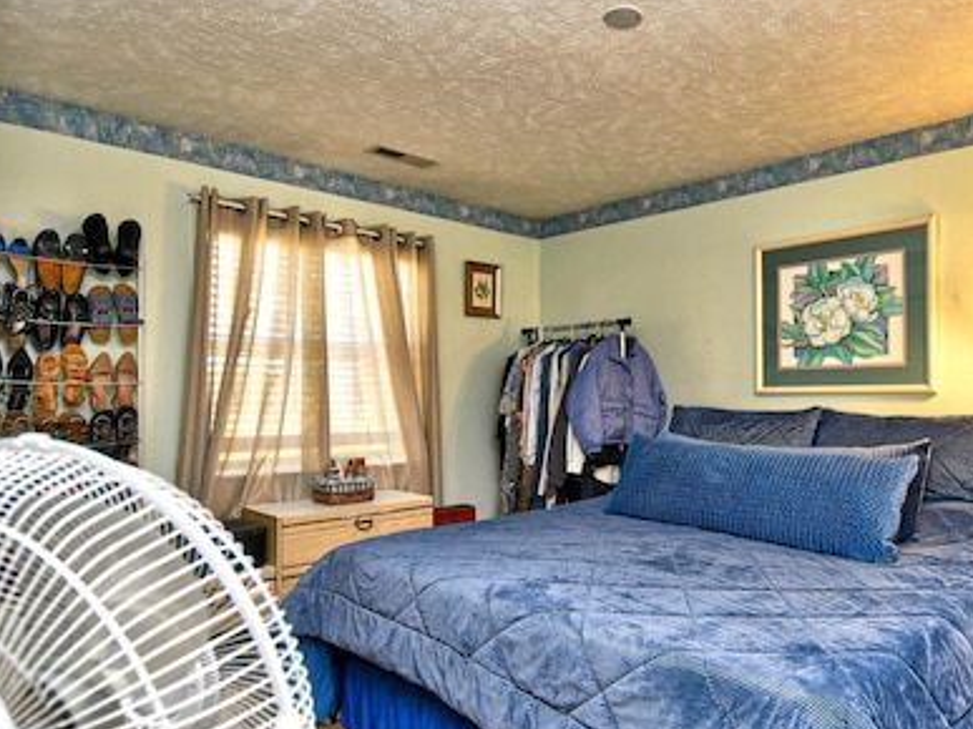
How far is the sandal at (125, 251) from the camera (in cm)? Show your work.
Edges: (130, 218), (124, 276)
True size ≈ 23.0 cm
Size in the image = sqrt((130 - 124)^2 + (276 - 218)^2) = 58 px
Focal length ≈ 740 px
Distance from the camera = focal length * true size / size in the image = 740 * 23.0 / 58 = 293.4 cm
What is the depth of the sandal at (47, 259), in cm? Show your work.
Edges: (47, 229), (50, 291)
True size ≈ 23.1 cm
Size in the image = sqrt((50 - 47)^2 + (291 - 229)^2) = 62 px
Distance from the camera = focal length * true size / size in the image = 740 * 23.1 / 62 = 275.7 cm
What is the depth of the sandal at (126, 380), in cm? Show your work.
Edges: (126, 352), (126, 407)
True size ≈ 22.1 cm
Size in the image = 407 - 352 = 55 px
Distance from the camera = focal length * true size / size in the image = 740 * 22.1 / 55 = 297.3 cm
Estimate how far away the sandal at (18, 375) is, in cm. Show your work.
Edges: (19, 347), (19, 412)
True size ≈ 23.7 cm
Size in the image = 412 - 347 = 65 px
Distance from the camera = focal length * true size / size in the image = 740 * 23.7 / 65 = 269.8 cm
